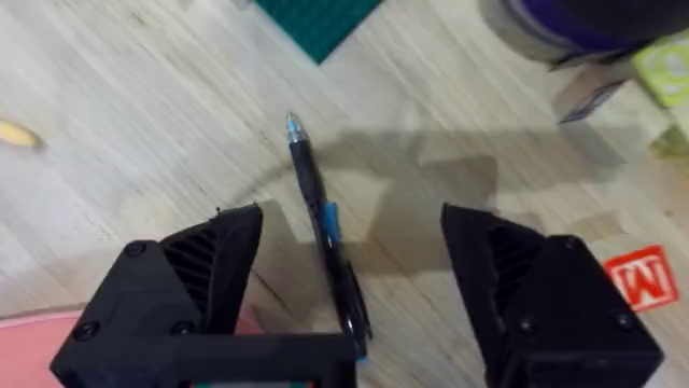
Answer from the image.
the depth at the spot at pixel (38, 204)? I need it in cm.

About 23.7 centimetres.

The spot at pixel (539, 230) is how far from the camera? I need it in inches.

8.7 inches, roughly.

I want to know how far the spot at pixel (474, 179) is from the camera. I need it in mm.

Maybe 223 millimetres.

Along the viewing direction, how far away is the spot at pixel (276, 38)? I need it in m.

It's roughly 0.226 metres from the lens.

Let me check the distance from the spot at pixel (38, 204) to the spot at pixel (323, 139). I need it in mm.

Looks like 177 millimetres.

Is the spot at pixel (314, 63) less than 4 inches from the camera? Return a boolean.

False

